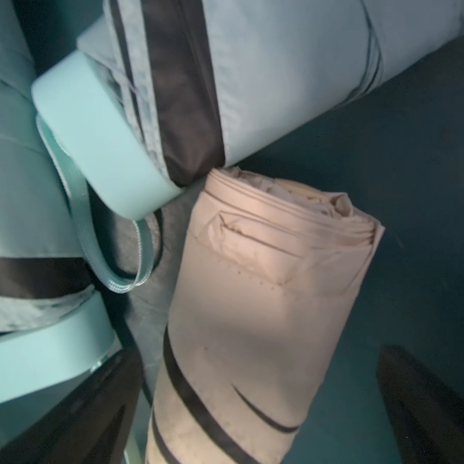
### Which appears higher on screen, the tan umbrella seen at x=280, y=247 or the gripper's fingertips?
the tan umbrella seen at x=280, y=247

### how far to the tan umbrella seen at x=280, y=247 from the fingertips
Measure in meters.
~0.049 meters

